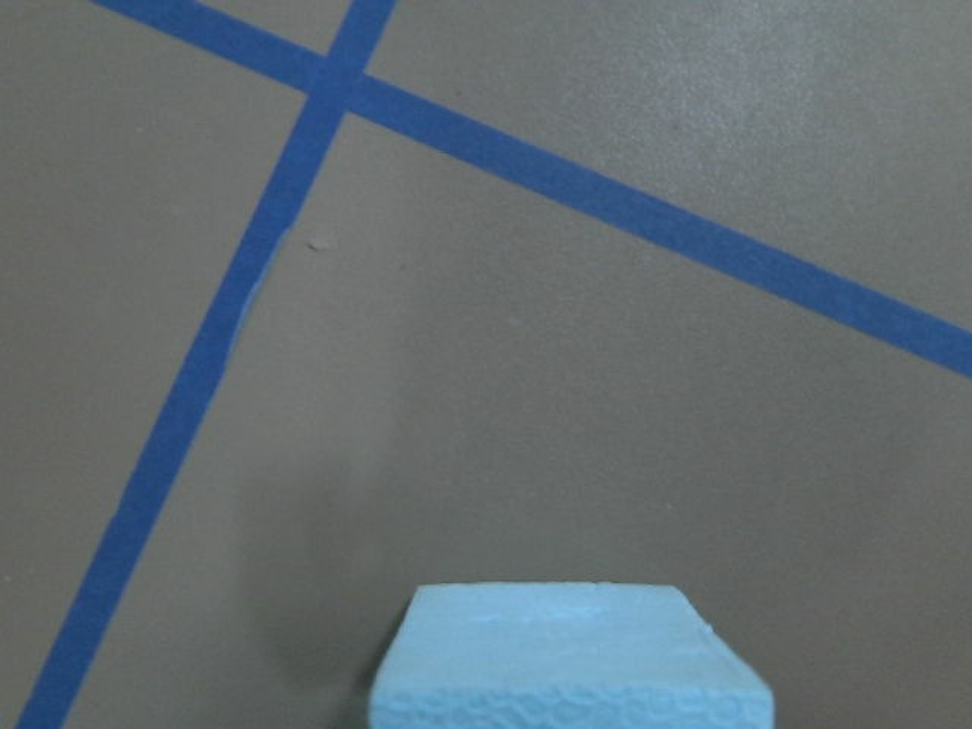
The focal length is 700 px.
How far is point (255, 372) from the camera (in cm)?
16.6
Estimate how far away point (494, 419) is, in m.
0.165
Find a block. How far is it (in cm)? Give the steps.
Location: (491, 653)
Endpoints: (386, 656), (735, 656)
Size in pixels = 735 - 386 = 349 px
True size ≈ 5.6 cm
Depth = focal length * true size / size in pixels = 700 * 5.6 / 349 = 11.2 cm
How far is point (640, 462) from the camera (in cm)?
16.4
